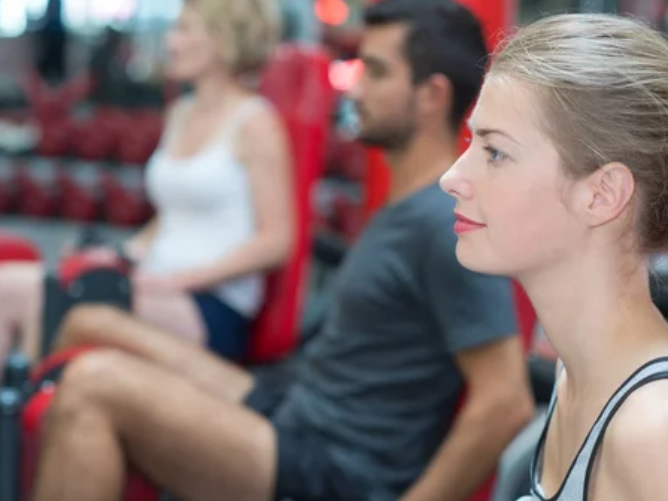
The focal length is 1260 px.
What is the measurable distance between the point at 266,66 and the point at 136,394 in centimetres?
124

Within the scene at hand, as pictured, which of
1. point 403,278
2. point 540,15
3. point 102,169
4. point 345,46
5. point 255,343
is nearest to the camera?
point 540,15

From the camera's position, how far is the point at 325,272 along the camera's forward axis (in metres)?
4.25

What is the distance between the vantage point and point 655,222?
1100mm

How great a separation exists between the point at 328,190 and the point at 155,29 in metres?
7.86

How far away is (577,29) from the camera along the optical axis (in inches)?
43.5

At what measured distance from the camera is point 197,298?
105 inches

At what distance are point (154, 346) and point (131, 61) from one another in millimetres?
11317

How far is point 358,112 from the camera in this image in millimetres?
1976

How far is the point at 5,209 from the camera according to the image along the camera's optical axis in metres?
7.49

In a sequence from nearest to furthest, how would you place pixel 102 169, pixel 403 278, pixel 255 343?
pixel 403 278, pixel 255 343, pixel 102 169

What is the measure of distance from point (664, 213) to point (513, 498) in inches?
30.8

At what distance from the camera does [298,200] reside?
2789 millimetres

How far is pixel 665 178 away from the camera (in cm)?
108

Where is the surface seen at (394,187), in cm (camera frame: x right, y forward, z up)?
(9, 194, 10)

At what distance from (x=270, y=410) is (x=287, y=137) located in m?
0.81

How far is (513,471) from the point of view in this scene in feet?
6.63

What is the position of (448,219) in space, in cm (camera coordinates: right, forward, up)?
(16, 178, 4)

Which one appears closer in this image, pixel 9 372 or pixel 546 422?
pixel 546 422

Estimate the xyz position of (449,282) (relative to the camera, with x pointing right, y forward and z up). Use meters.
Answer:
(0.16, 1.70, -0.04)

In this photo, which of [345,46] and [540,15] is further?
[345,46]

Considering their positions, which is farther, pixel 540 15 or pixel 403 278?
pixel 403 278

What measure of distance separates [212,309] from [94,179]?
4.73 metres
